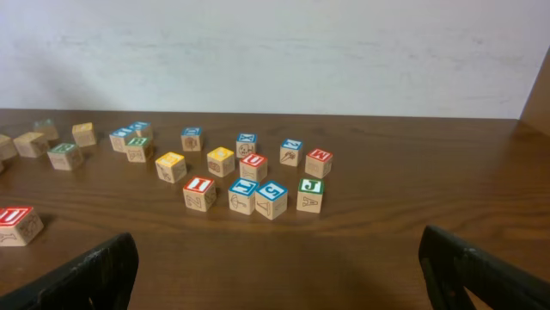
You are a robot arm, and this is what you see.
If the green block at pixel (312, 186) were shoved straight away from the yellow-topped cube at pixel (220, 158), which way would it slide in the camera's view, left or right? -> right
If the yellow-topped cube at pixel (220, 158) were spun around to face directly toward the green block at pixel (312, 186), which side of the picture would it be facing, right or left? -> right
